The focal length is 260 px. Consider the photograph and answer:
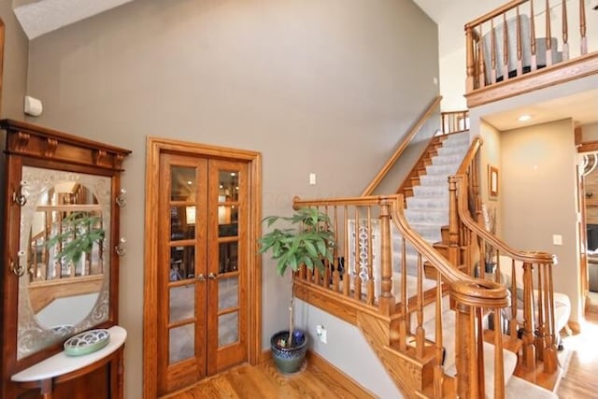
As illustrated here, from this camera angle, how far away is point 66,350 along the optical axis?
1391 mm

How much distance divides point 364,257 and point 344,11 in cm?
339

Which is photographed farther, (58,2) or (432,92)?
(432,92)

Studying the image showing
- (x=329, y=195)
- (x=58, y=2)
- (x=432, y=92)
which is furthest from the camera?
(x=432, y=92)

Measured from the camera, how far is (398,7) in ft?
14.3

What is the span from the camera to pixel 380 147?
383cm

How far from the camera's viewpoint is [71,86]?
1723mm

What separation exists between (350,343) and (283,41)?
311 centimetres

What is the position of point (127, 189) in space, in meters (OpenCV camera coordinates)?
(-1.30, -0.08, 1.94)

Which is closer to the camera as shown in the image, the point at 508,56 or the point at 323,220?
the point at 323,220

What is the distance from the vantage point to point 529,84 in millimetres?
2779

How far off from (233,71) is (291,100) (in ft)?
2.28

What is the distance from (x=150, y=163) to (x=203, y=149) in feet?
1.45

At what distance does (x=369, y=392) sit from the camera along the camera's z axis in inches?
77.3

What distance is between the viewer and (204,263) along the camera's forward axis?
2.36 meters

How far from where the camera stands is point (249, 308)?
2543 mm

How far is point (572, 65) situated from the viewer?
2.51 meters

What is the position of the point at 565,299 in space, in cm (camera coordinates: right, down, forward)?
(319, 120, 306)

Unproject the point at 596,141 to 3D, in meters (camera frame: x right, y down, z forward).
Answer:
(3.93, -0.76, 3.38)

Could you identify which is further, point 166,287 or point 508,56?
point 508,56

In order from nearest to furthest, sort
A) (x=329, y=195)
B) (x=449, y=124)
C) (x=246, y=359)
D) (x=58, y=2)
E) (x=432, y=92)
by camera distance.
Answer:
(x=58, y=2)
(x=246, y=359)
(x=329, y=195)
(x=432, y=92)
(x=449, y=124)

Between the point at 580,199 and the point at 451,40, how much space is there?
13.8 ft

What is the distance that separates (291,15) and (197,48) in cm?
130
